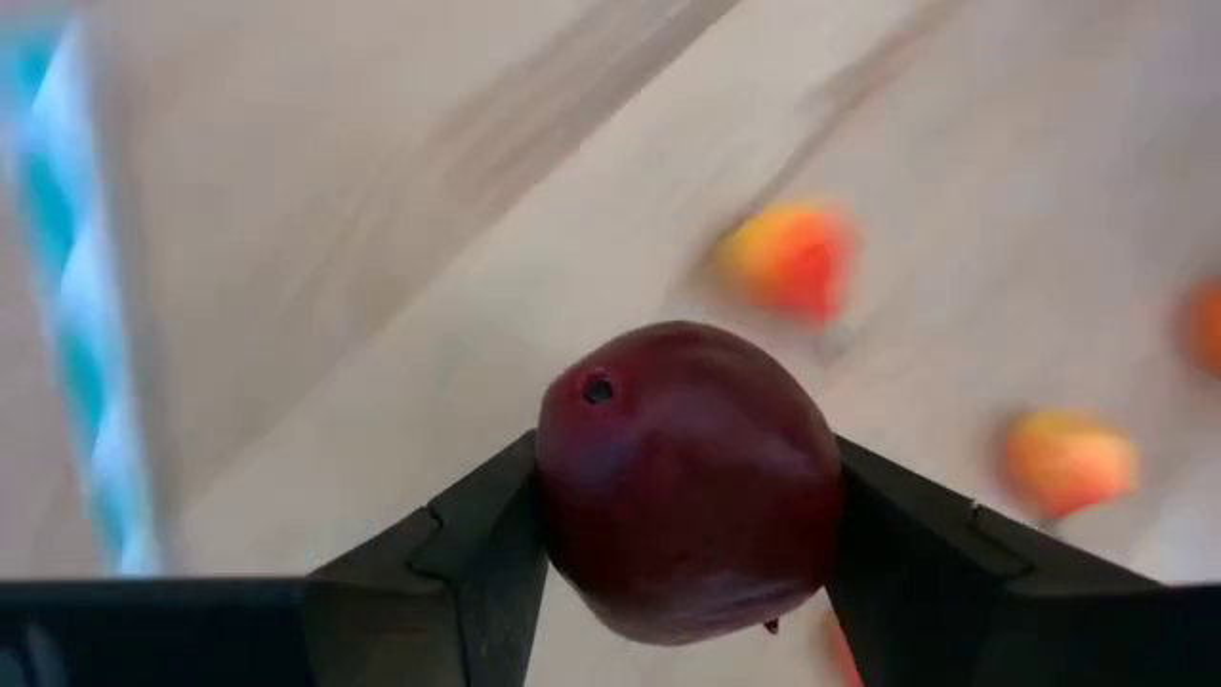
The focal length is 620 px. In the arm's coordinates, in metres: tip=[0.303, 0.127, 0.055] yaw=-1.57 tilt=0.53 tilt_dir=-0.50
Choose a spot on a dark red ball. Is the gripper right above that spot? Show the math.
Dark red ball: pixel (689, 479)
Going straight down, the gripper lands at: (672, 451)
Gap right in the image ≈ -0.009 m, ignoring height (the point only appears right of the landing spot because of the viewpoint)
Gap up in the image ≈ -0.001 m
Image right, in the arm's axes = (cos(yaw), sin(yaw)) = (cos(-1.57), sin(-1.57)) = (0.001, -1.000)
Image up, in the arm's axes = (-sin(yaw), cos(yaw)) = (1.000, 0.001)
Move = gap right · image right + gap up · image up = -0.009 · (0.001, -1.000) + (-0.001) · (1.000, 0.001) = (-0.001, 0.009) m
Target = tip + move = (0.303, 0.127) + (-0.001, 0.009) = (0.302, 0.136) m
Length of the move = √((-0.001)² + 0.009²) = 0.009 m
Lined up (within 0.02 m)? 0.009 < 0.02, so yes
